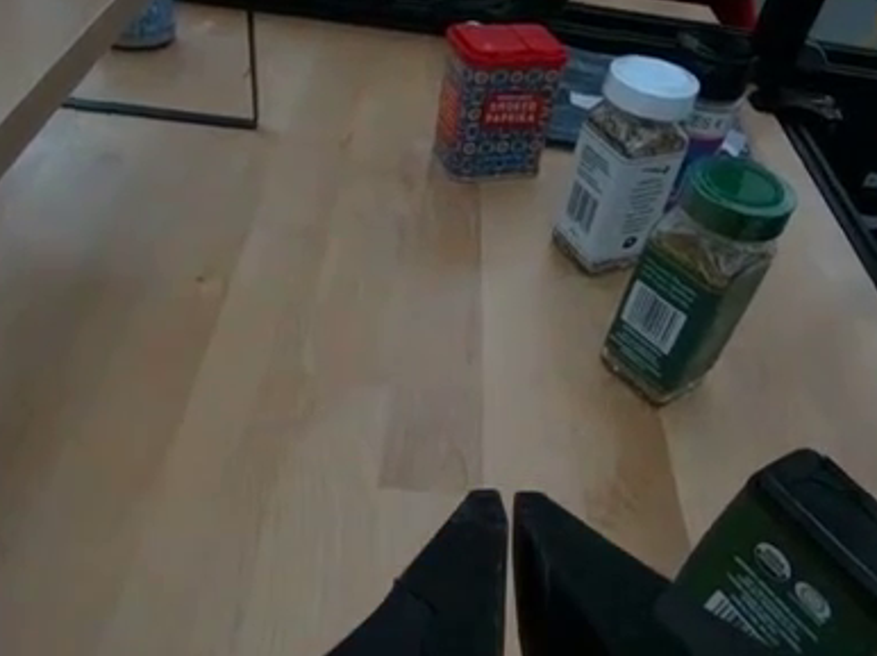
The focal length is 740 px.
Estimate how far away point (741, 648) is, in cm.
6.3
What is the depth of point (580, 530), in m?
0.090
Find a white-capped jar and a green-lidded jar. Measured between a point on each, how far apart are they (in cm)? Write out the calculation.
White-capped jar: at (632, 132), depth: about 36.1 cm
Green-lidded jar: at (707, 253), depth: about 29.7 cm
Difference across the image: about 7.3 cm
Depth difference = 36.1 - 29.7 = 6.4 cm
Straight-line distance = sqrt(difference across the image^2 + depth difference^2) = sqrt(7.3^2 + 6.4^2) = 9.7 cm
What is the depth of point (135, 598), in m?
0.257
